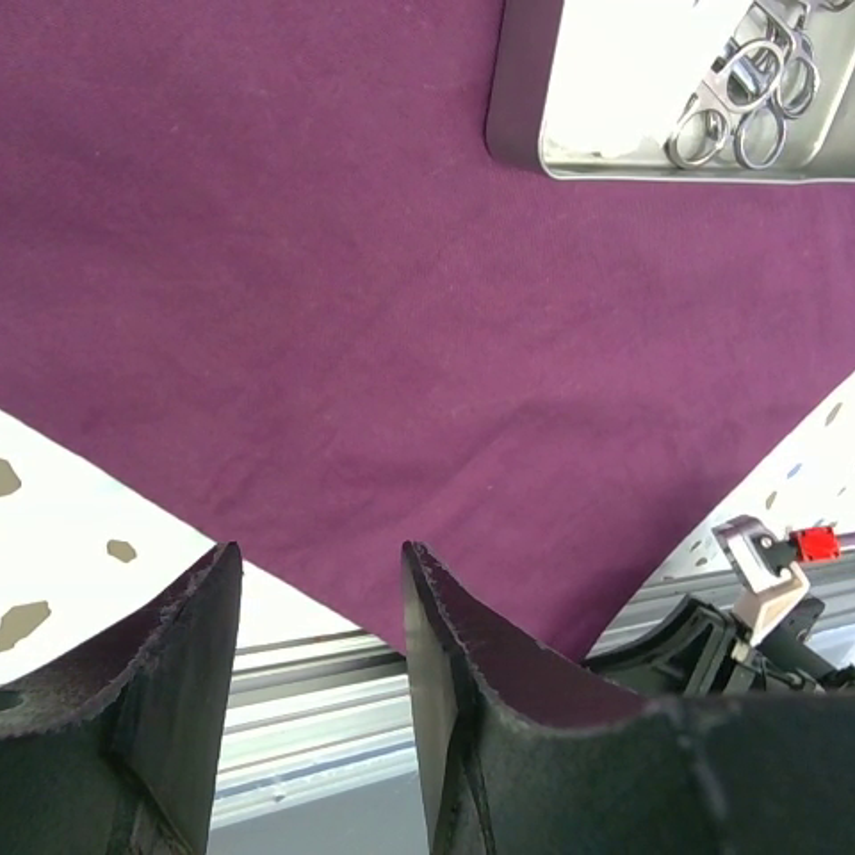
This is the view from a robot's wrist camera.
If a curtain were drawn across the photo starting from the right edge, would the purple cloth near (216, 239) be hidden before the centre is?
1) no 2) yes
1
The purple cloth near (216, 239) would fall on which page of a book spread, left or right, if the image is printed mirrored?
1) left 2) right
2
